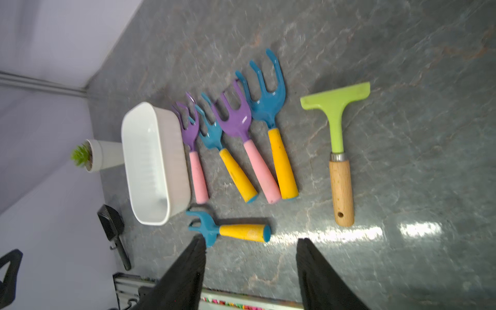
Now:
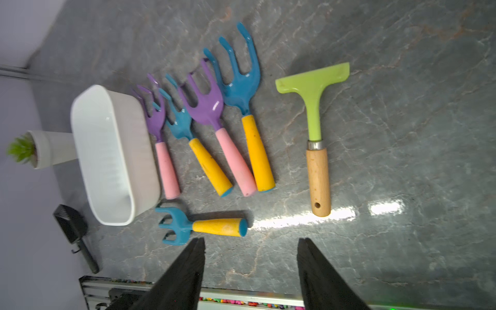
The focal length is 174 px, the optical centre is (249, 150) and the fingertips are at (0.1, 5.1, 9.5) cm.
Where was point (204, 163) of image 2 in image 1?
[232, 171]
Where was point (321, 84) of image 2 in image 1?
[342, 101]
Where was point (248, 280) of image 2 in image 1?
[271, 287]
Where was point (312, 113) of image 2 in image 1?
[334, 127]
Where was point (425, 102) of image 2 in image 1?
[449, 118]
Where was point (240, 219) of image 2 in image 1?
[264, 225]
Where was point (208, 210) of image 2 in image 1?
[234, 215]
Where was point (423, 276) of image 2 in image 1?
[456, 295]
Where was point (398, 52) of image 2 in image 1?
[419, 71]
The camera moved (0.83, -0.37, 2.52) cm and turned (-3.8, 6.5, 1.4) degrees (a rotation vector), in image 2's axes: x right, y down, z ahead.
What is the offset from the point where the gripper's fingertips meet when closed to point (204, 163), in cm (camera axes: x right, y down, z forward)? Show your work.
Same point in image 1: (232, 171)
Lens distortion: small
With the camera's turn undone = (232, 171) rotated by (3.8, -6.5, -1.4) degrees = (212, 160)
Parallax in x = 212 - 204 = 8 px, too small to triangulate
Depth ≈ 28.0 cm
Right of the camera ≈ -7.2 cm
Down from the camera ≈ 1.9 cm
From the fingertips = (right, down, depth) - fingertips = (-7.2, 1.9, 28.0) - (0.1, 5.1, 9.5) = (-7.3, -3.2, 18.5) cm
Would closing now pinch that exact spot? no
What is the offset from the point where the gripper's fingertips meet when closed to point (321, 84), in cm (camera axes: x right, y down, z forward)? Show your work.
Same point in image 1: (342, 101)
Lens distortion: small
With the camera's turn undone = (342, 101) rotated by (3.8, -6.5, -1.4) degrees = (318, 89)
Parallax in y = 89 - 84 = 5 px, too small to triangulate
Depth ≈ 17.9 cm
Right of the camera ≈ 7.4 cm
Down from the camera ≈ -6.4 cm
From the fingertips = (right, down, depth) - fingertips = (7.4, -6.4, 17.9) - (0.1, 5.1, 9.5) = (7.3, -11.5, 8.4) cm
Would closing now pinch that exact spot? no
